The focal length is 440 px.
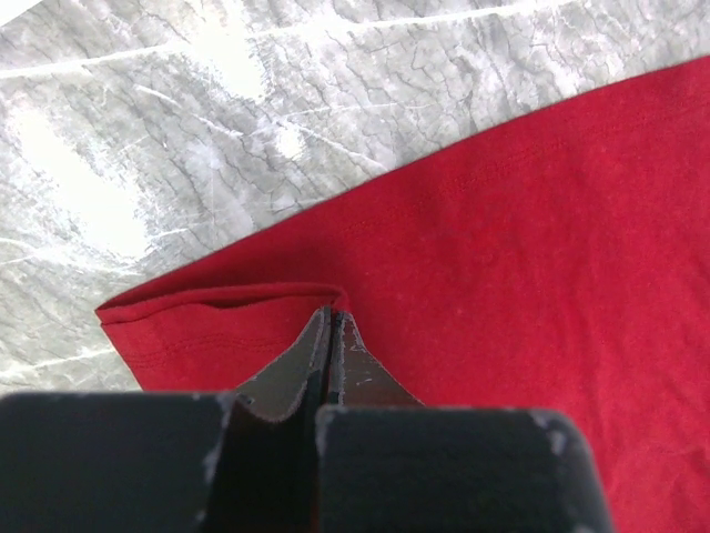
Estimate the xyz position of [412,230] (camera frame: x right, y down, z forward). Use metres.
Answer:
(0.031, -0.020, 0.227)

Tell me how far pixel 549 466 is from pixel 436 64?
8.18 inches

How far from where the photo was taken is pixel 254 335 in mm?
217

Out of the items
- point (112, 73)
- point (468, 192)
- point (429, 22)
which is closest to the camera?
point (112, 73)

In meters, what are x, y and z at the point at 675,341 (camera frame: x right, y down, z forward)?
(0.221, 0.050, 0.295)

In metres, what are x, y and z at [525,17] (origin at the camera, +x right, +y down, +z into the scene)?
(0.083, -0.121, 0.207)

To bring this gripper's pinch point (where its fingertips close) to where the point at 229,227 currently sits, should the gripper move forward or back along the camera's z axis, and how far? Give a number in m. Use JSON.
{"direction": "forward", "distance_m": 0.057}

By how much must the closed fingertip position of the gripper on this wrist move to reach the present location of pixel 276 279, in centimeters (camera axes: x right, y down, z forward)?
(-3.2, -1.3, 6.8)

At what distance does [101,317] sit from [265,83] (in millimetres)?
132

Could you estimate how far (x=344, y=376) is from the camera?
3.48 inches

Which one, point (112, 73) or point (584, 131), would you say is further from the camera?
point (584, 131)

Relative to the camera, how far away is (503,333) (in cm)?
26.1

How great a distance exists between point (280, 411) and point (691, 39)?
290 mm

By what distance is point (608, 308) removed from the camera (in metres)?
0.273

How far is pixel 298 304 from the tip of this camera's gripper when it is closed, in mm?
70

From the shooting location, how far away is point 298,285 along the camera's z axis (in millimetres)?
216

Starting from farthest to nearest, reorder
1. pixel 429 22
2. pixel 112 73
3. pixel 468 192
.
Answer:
1. pixel 468 192
2. pixel 429 22
3. pixel 112 73

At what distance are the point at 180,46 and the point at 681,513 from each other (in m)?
0.489

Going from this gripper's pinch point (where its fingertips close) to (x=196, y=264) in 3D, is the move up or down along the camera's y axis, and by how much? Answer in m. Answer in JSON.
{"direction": "up", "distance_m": 0.020}

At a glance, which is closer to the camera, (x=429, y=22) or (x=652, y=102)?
(x=429, y=22)

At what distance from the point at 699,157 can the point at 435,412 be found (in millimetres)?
306

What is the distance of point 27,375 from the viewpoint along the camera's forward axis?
0.207 metres

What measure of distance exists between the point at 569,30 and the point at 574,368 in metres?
0.198

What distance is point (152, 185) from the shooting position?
0.193 metres

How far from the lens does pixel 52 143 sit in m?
0.179

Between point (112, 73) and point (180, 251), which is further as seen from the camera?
point (180, 251)

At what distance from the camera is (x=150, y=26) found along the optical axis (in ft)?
0.572
